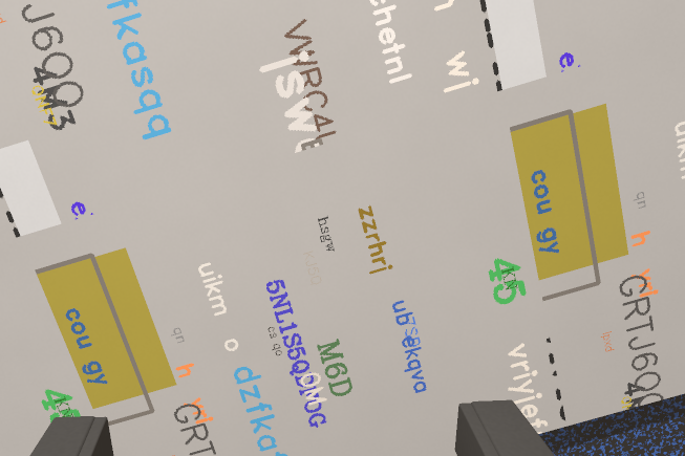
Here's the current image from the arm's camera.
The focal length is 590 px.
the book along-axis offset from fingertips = 6.0 centimeters.
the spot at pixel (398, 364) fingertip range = 6.9 centimeters.
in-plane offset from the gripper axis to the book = Left: 0.1 centimeters, up: 2.2 centimeters.
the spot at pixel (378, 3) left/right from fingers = Right: 2.5 centimeters.
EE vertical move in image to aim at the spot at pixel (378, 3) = Up.
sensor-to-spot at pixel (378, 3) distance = 15.0 centimeters.
